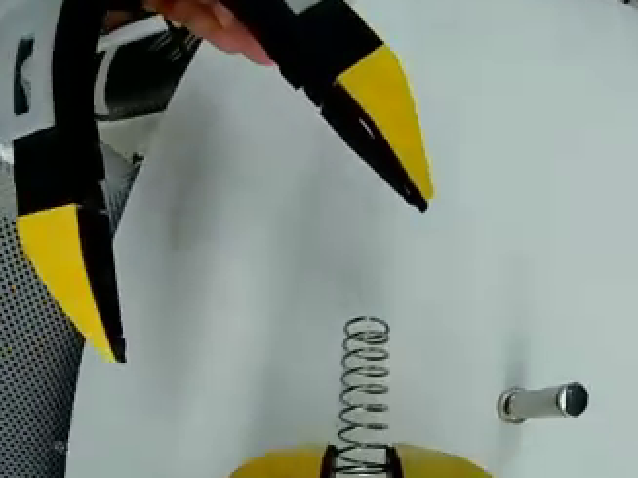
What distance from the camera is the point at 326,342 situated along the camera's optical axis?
0.18m

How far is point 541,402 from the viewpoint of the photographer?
0.405 ft

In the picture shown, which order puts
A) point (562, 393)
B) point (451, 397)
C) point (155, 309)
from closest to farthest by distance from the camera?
point (562, 393), point (451, 397), point (155, 309)

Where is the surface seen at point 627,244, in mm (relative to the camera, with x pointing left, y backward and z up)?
(-181, -197, 1)

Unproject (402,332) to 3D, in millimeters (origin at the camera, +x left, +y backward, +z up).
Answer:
(-39, -185, -43)

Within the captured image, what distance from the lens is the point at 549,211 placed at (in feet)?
0.69

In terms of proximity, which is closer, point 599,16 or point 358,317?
point 358,317

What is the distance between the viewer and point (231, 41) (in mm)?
160

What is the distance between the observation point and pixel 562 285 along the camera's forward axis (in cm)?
18.8

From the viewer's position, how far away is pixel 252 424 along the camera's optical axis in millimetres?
170

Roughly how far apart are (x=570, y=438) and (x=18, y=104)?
25.2 cm

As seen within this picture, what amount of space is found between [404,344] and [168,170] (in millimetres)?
169

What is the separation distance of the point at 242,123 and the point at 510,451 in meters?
0.23

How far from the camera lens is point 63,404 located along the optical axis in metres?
0.20

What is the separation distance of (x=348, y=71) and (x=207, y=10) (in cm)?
8.3

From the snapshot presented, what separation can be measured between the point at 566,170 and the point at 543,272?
76mm

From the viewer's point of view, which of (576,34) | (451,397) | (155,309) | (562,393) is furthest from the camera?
(576,34)

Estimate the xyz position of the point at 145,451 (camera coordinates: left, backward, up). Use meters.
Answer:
(0.084, -0.165, -0.098)

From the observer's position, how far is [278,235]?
0.21 m

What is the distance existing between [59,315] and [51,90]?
0.16m

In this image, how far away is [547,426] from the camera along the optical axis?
15.7 centimetres

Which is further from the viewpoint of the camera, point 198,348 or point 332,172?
point 332,172

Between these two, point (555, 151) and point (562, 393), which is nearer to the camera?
point (562, 393)
